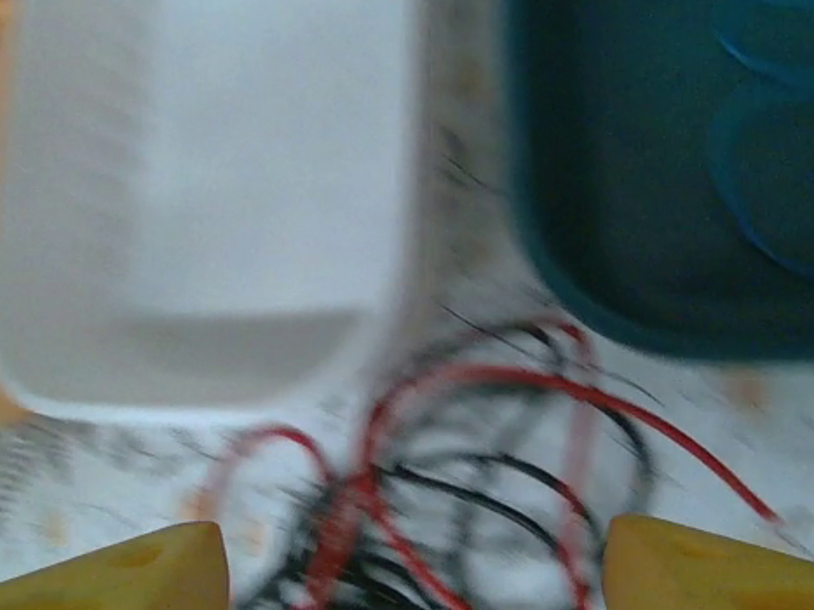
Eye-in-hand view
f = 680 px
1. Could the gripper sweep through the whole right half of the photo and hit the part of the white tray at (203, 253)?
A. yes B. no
B
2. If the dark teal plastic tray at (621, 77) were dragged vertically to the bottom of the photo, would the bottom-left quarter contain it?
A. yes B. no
B
